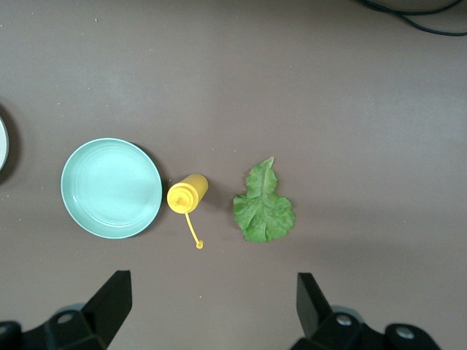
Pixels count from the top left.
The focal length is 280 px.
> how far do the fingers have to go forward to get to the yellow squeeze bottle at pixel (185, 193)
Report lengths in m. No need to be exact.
0.25 m
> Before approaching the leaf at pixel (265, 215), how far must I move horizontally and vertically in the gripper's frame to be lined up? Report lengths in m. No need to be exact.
right: 0.07 m, down: 0.06 m
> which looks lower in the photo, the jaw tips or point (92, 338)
point (92, 338)
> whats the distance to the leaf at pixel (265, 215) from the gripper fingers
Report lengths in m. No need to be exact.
0.40 m
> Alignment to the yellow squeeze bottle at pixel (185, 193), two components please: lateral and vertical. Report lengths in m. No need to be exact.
left: 0.06 m, up: 0.01 m
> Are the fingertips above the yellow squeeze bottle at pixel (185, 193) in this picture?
no
